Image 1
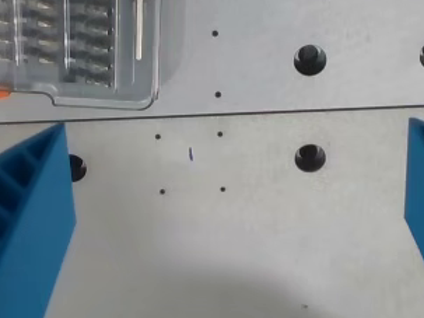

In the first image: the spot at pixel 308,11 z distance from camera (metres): 0.45
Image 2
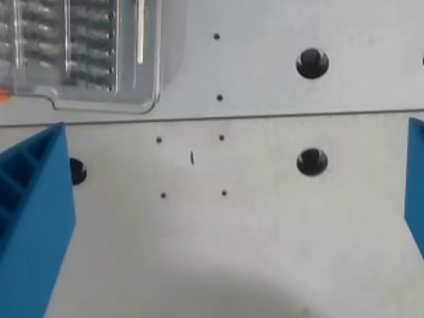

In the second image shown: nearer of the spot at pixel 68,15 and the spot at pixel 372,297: spot at pixel 68,15
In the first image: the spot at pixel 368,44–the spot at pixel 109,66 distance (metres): 0.14
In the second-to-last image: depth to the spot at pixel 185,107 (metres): 0.48
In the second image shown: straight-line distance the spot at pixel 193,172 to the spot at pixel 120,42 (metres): 0.09
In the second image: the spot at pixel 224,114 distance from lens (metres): 0.48
